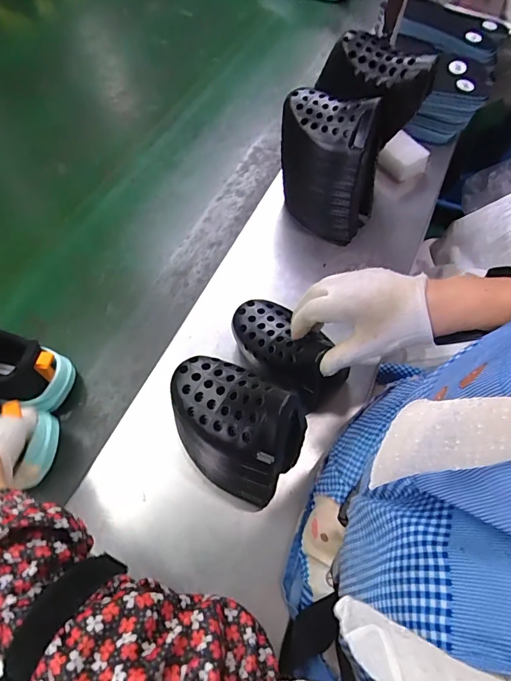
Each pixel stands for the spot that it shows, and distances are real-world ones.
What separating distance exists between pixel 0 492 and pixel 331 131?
487 mm

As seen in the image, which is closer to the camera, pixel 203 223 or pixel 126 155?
pixel 203 223

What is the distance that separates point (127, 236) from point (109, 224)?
3.5cm

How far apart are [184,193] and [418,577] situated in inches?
26.00

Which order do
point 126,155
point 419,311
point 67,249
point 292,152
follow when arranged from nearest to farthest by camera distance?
point 419,311 → point 292,152 → point 67,249 → point 126,155

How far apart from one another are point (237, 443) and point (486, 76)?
0.82 meters

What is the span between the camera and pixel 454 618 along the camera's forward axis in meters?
0.17

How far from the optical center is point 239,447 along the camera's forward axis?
1.206 ft

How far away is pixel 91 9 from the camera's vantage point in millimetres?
981

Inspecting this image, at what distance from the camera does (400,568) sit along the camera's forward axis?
208 millimetres

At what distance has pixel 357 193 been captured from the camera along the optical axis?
0.56 metres

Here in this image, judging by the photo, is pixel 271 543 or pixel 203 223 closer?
pixel 271 543

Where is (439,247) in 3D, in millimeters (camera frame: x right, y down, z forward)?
(345, -173, 802)

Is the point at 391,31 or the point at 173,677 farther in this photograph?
the point at 391,31

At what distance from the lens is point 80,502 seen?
416mm

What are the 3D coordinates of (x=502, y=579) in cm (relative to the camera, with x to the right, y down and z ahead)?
(9.5, 9.2, 16.2)

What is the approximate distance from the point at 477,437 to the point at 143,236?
567mm

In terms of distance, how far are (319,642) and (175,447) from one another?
0.22 meters

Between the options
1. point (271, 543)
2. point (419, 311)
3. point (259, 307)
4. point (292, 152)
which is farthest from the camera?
point (292, 152)

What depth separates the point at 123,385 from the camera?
0.50 m

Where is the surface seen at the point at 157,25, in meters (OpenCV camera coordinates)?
(-0.212, -0.681, 0.940)

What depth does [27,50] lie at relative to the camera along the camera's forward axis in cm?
89.4

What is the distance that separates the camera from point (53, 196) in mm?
657
